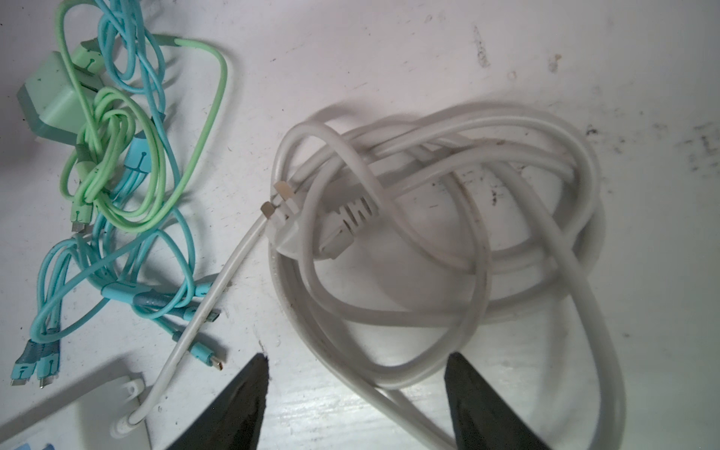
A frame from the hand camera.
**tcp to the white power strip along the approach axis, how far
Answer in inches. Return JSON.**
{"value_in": 0.8}

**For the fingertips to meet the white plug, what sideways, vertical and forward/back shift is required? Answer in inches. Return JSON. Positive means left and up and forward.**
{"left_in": 0.3, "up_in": 1.3, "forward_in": 1.7}

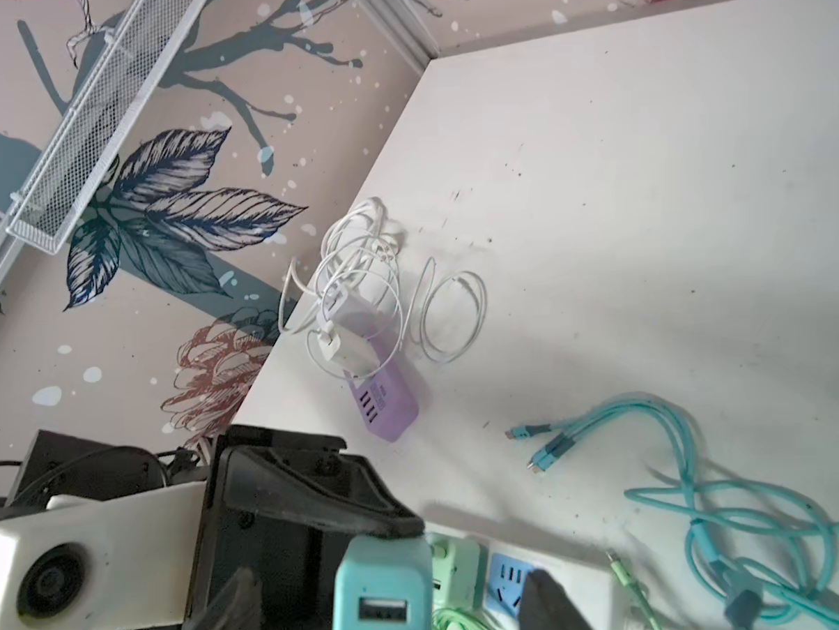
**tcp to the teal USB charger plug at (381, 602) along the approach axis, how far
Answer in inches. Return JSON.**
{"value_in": 0.6}

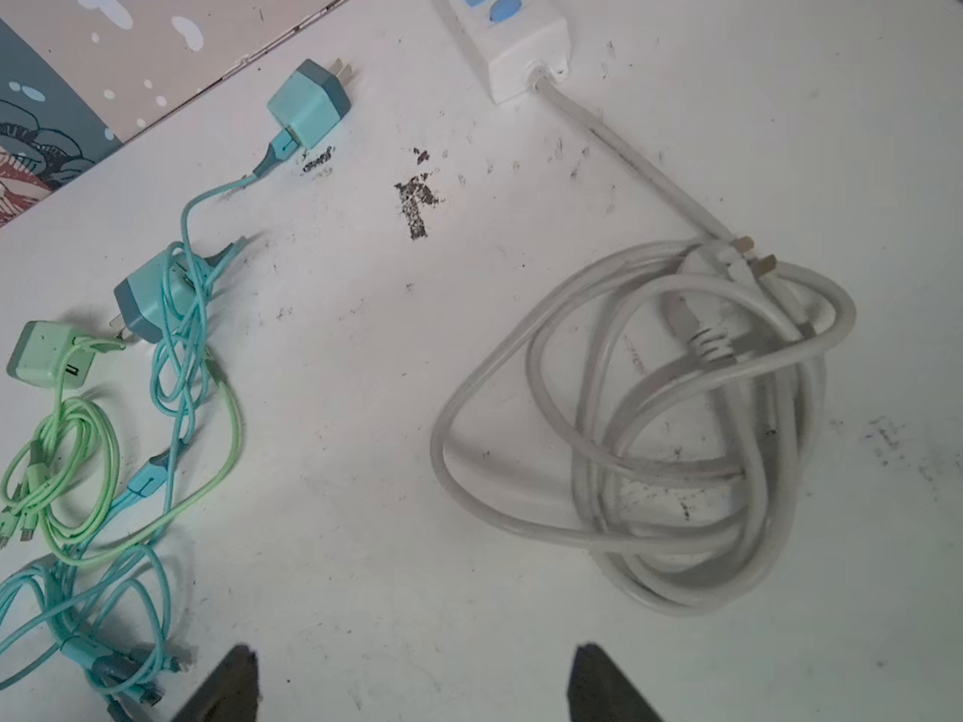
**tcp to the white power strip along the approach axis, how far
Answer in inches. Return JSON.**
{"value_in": 11.9}

